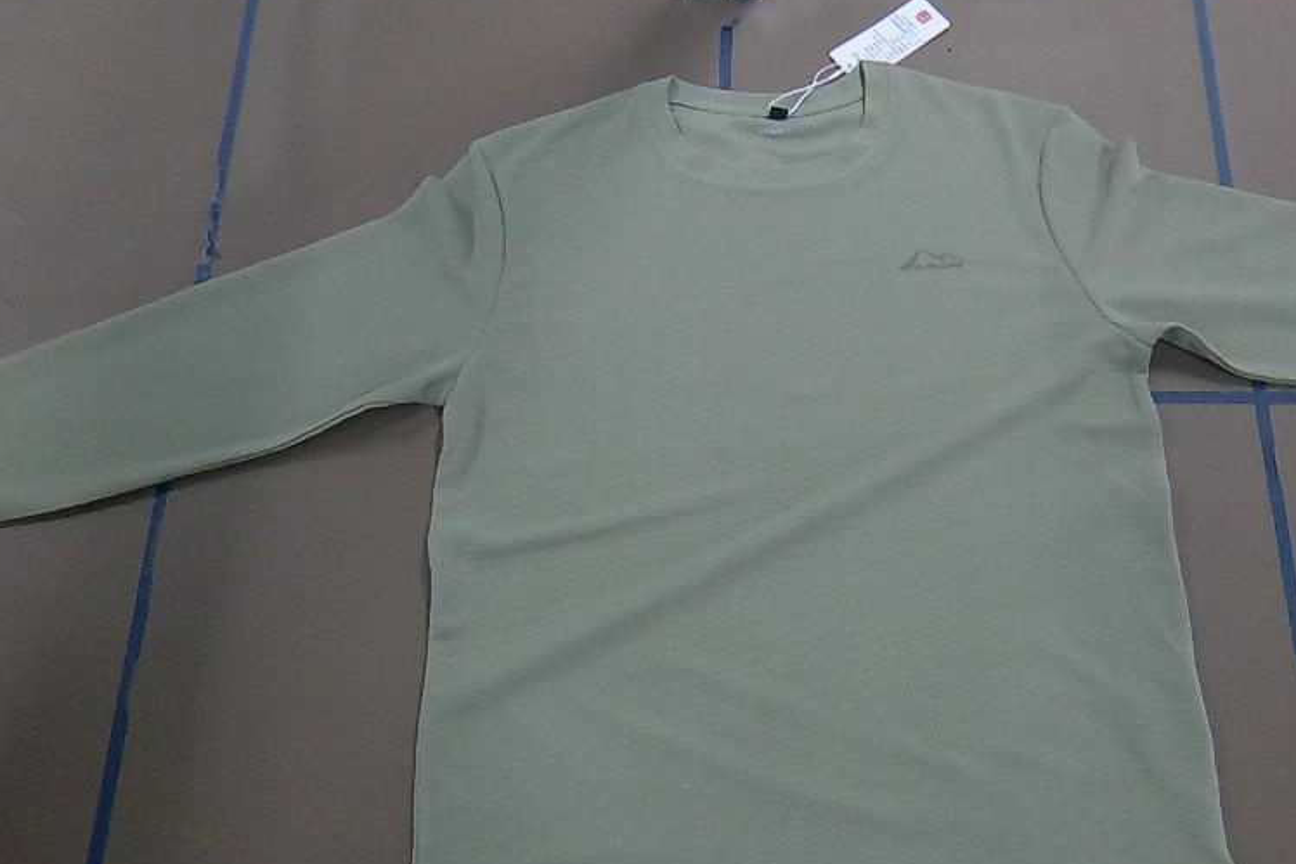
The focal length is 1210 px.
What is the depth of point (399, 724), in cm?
80.8
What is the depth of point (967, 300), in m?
0.927
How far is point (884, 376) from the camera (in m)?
0.902
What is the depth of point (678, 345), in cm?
91.3
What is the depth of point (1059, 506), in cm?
86.0
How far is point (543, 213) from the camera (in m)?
0.952
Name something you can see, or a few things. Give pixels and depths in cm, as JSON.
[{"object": "green long-sleeve shirt", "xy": [804, 573], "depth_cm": 85.2}, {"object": "white paper hang tag", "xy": [910, 28], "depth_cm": 102.3}]
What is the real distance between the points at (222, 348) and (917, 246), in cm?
53.1
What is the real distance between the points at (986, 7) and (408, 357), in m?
0.570
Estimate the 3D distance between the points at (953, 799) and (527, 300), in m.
0.482
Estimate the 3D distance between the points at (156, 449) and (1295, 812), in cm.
82.7
